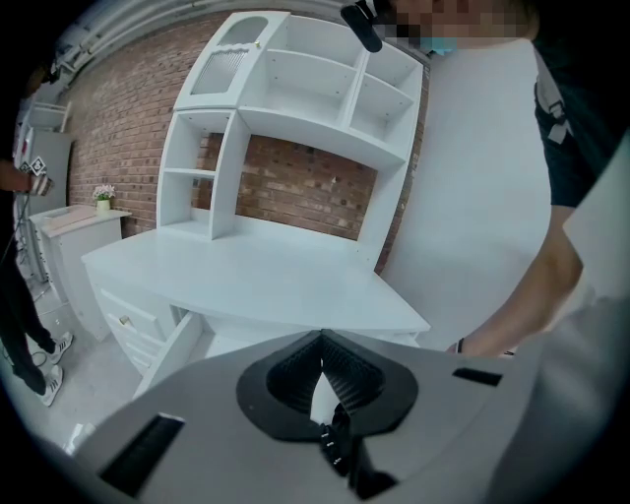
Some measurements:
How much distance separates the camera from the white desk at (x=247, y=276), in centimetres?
37.3 centimetres.
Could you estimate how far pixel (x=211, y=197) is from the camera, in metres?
0.719 metres.
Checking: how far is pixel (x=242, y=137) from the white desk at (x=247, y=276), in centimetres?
60.7 centimetres.
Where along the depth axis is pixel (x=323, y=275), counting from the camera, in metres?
0.495 metres.
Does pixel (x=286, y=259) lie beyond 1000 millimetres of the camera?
No.
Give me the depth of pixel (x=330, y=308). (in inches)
13.4 inches.
